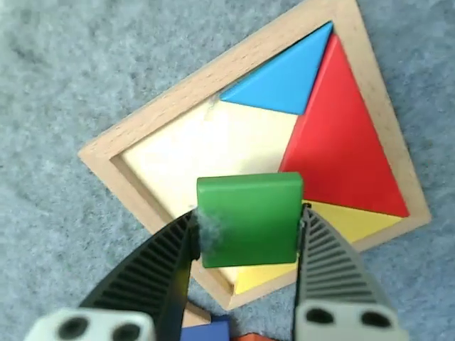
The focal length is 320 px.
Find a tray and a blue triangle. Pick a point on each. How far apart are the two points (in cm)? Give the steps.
Tray: pixel (205, 89), depth ≈ 12.4 cm
Blue triangle: pixel (284, 74), depth ≈ 12.1 cm
Offset in the image plane ≈ 3.0 cm
Depth offset = 12.4 - 12.1 = 0.3 cm
Distance = √(offset in the image plane² + depth offset²) = √(3.0² + 0.3²) = 3.0 cm
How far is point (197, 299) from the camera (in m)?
0.192
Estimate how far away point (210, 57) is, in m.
0.126
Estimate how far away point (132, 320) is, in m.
0.072
